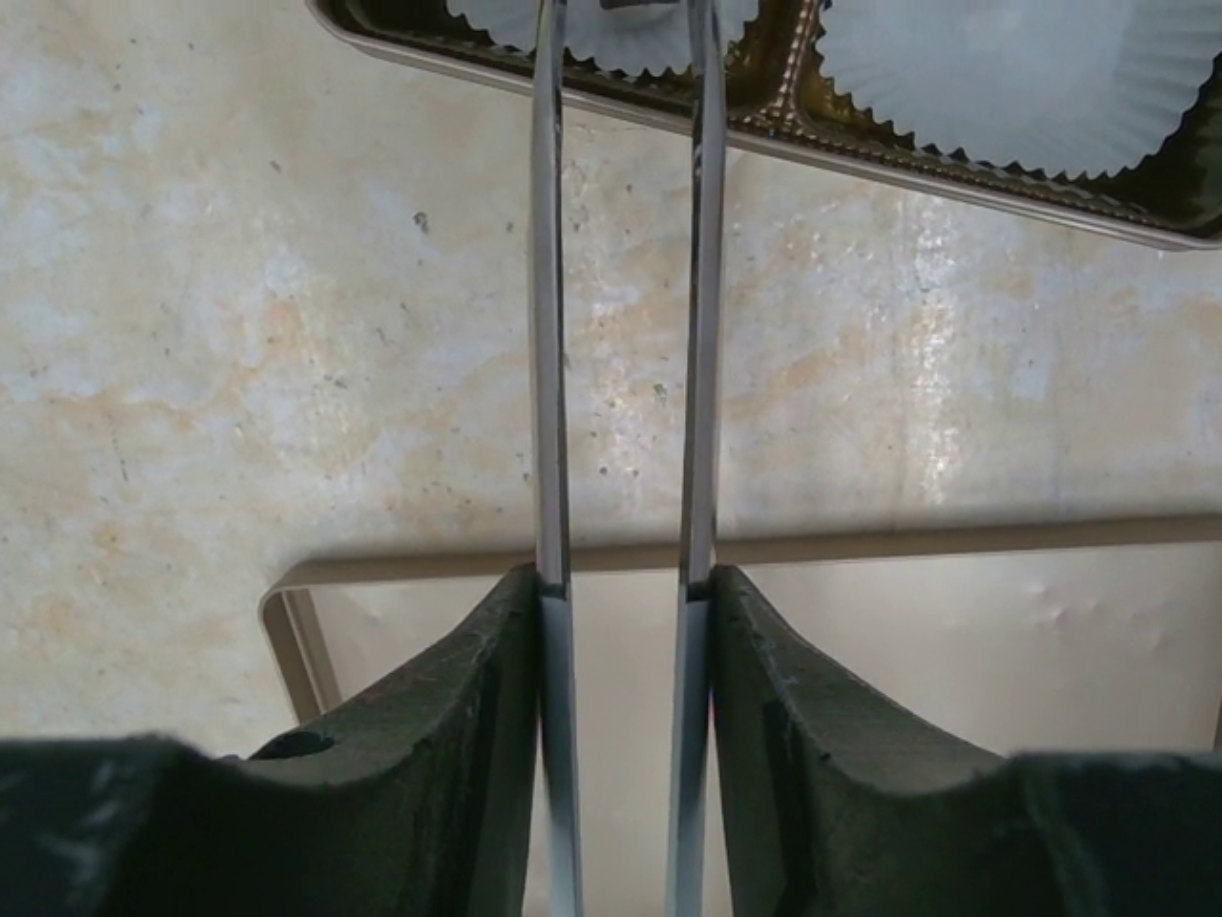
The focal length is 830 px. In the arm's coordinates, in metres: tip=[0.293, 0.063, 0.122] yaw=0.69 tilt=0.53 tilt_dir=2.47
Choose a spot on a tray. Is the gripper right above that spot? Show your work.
Tray: pixel (1207, 190)
Where the gripper would land: (680, 409)
Error right in the picture: about 0.114 m
Error up in the picture: about 0.066 m
Picture right, in the arm's axes = (cos(yaw), sin(yaw)) = (cos(0.69), sin(0.69)) = (0.771, 0.637)
Picture up, in the arm's axes = (-sin(yaw), cos(yaw)) = (-0.637, 0.771)
Move = error right * picture right + error up * picture up = 0.114 * (0.771, 0.637) + 0.066 * (-0.637, 0.771) = (0.046, 0.124) m
Target = tip + move = (0.293, 0.063) + (0.046, 0.124) = (0.339, 0.187) m
Length of the move = sqrt(0.046^2 + 0.124^2) = 0.132 m
Lined up (within 0.02 m)? 0.132 >= 0.02, so no
